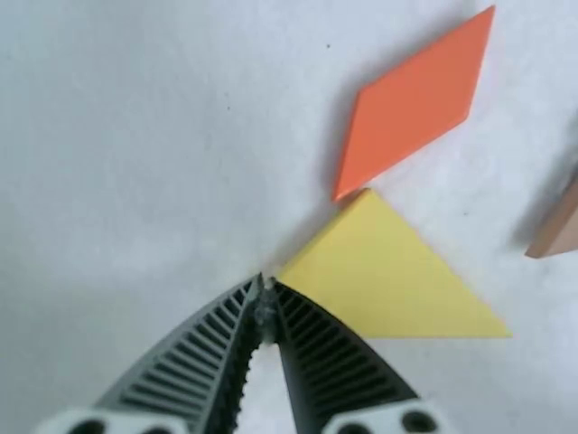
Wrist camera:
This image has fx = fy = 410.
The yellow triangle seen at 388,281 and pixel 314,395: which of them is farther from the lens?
the yellow triangle seen at 388,281

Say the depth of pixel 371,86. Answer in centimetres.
12.4 centimetres

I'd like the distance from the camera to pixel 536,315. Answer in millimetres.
140 millimetres

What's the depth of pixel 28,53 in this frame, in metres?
0.131 metres

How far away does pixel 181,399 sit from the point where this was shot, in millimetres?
86 millimetres

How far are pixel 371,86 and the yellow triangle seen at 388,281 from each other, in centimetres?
6.1 centimetres

